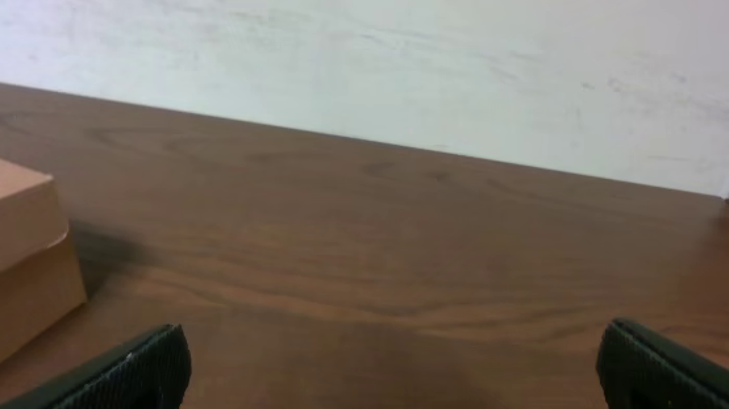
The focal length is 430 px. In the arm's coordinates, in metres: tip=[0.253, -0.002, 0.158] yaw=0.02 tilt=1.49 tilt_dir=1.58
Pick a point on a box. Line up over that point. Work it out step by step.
Box: at (28, 279)
Spot straight below the gripper: below the picture
Error right in the picture ~ -0.200 m
Error up in the picture ~ 0.126 m
Picture right, in the arm's axes = (cos(yaw), sin(yaw)) = (cos(0.02), sin(0.02)) = (1.000, 0.020)
Picture up, in the arm's axes = (-sin(yaw), cos(yaw)) = (-0.020, 1.000)
Move = error right * picture right + error up * picture up = -0.200 * (1.000, 0.020) + 0.126 * (-0.020, 1.000) = (-0.203, 0.122) m
New position = tip + move = (0.253, -0.002) + (-0.203, 0.122) = (0.050, 0.120) m
Distance to move = sqrt((-0.203)**2 + 0.122**2) = 0.237 m
Lined up to begin with (within 0.02 m)? 0.237 >= 0.02, so no
